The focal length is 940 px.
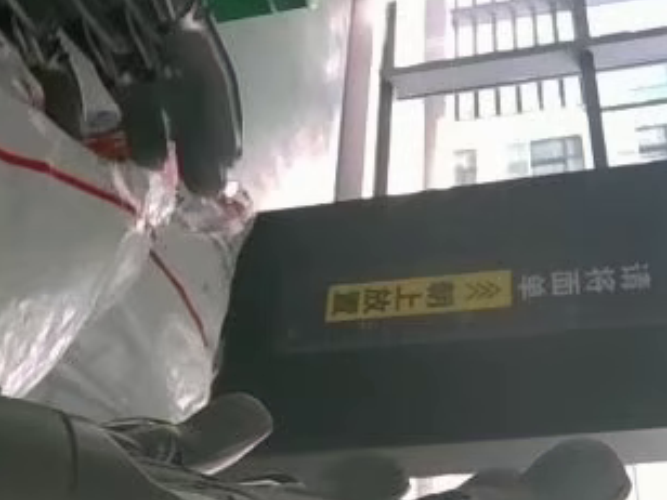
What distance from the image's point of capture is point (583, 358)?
16.04 inches

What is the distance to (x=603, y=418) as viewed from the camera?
0.39 m

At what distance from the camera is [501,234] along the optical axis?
1.497 feet

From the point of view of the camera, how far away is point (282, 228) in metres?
0.50

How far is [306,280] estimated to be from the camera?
18.74 inches

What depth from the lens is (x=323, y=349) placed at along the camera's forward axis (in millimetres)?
449

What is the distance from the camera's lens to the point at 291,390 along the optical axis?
0.44m

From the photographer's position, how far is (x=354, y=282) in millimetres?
466

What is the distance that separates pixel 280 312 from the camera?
0.47m
